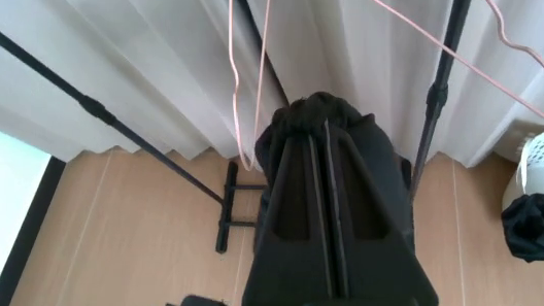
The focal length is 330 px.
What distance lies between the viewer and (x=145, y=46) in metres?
0.892

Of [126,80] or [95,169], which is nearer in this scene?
[126,80]

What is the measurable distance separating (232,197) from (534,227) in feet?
3.637

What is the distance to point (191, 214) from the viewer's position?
61.50 inches

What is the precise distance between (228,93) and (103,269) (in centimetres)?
109.4

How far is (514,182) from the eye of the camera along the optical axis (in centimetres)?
101.8

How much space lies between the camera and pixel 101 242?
1637mm

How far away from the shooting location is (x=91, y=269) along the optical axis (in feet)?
5.216

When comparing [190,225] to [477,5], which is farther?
[190,225]

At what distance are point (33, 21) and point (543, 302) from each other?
5.584 feet

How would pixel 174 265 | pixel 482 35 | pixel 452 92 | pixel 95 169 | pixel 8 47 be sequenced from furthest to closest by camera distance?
pixel 95 169, pixel 174 265, pixel 452 92, pixel 482 35, pixel 8 47

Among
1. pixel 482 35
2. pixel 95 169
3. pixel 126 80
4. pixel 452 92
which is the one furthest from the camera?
pixel 95 169

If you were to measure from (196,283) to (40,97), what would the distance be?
3.070 ft

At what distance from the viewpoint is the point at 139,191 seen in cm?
170.3

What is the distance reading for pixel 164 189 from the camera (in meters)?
1.666

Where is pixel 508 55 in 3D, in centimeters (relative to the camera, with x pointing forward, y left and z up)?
(73.4, -54.5, 22.6)

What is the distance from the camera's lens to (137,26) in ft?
2.715

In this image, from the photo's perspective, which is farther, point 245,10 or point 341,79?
point 341,79

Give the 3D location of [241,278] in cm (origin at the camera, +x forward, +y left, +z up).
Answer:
(136.8, 12.1, -50.6)

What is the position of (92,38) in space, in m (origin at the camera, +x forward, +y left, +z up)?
(0.943, 0.491, 0.314)

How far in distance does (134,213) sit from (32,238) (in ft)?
1.803

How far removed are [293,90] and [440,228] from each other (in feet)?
2.613

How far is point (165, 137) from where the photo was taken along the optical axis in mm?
1465
